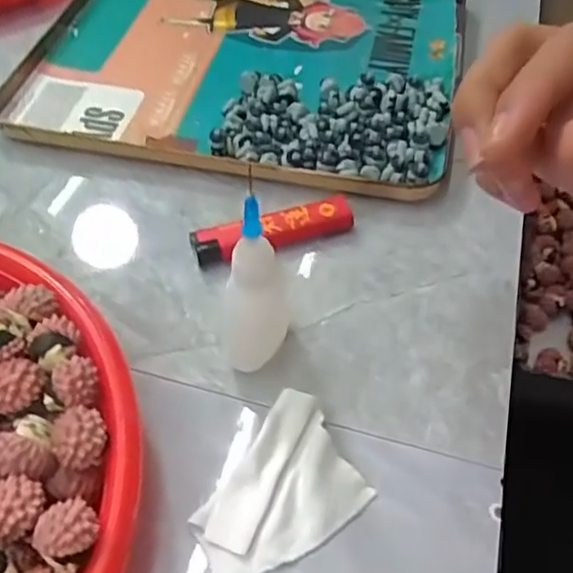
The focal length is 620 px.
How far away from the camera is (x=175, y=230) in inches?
12.07

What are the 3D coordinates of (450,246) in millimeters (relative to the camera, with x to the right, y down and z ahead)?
(78, -19, 301)

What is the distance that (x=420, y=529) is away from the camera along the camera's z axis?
22.3cm

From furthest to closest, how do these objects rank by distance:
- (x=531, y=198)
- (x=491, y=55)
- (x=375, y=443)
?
1. (x=375, y=443)
2. (x=531, y=198)
3. (x=491, y=55)

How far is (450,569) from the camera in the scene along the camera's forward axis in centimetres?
21.5

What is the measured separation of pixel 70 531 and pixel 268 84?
0.261 meters

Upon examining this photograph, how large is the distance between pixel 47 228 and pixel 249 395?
14.0 cm

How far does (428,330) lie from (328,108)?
14.2 centimetres

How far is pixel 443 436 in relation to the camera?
244mm

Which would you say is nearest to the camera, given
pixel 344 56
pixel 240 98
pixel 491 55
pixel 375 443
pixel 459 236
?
pixel 491 55

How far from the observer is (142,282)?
11.27 inches

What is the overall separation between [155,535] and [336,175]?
185 millimetres

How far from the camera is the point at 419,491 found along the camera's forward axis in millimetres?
232

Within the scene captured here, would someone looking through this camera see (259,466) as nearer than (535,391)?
Yes

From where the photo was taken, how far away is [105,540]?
19.0cm

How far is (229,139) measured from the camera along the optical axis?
0.332 m

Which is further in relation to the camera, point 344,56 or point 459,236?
point 344,56

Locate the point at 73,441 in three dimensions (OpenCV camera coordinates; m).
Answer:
(-0.070, 0.051, 0.202)

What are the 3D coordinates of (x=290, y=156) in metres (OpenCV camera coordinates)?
(0.002, -0.066, 0.313)

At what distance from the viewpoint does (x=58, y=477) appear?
210 mm

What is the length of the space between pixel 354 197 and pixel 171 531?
0.181 metres

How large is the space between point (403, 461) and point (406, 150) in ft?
0.535
